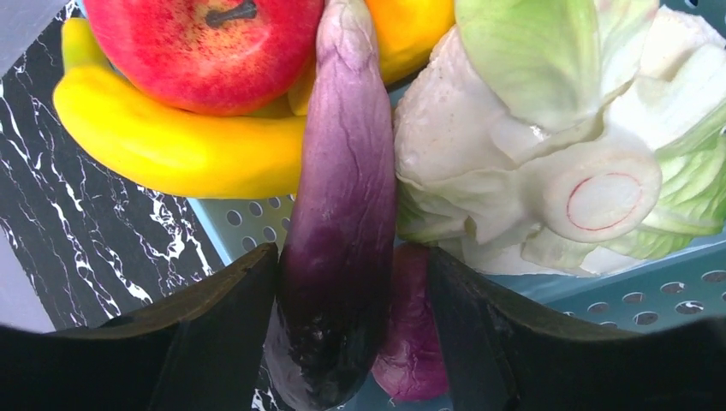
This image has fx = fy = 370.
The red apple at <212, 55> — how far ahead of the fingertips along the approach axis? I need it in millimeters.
~32 millimeters
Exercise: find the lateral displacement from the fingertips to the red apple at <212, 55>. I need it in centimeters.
left 4.4 centimeters
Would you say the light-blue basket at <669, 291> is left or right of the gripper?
right
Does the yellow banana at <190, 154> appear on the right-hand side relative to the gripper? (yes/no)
no
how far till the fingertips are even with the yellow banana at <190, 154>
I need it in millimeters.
~22 millimeters
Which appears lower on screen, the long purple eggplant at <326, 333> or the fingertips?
the long purple eggplant at <326, 333>
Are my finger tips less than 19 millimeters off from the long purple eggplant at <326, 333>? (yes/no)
no
